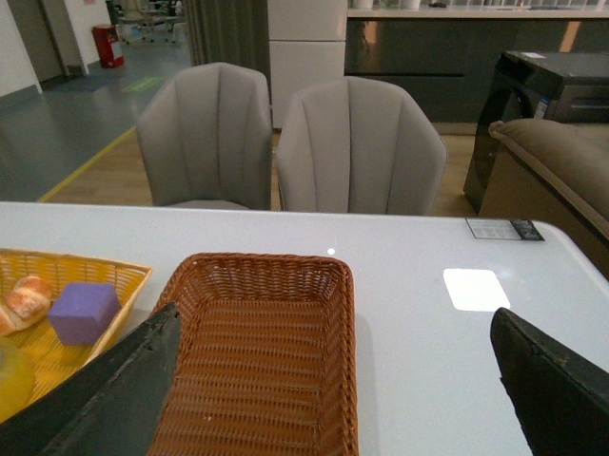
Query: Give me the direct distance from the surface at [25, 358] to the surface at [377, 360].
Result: about 443 mm
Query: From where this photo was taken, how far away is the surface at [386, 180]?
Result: about 1158 mm
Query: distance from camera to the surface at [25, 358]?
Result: about 467 mm
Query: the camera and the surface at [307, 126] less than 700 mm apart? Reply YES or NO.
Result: NO
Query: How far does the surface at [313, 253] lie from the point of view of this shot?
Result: about 693 mm
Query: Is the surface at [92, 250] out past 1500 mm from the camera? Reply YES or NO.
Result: NO
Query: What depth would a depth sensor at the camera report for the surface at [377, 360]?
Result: about 493 mm
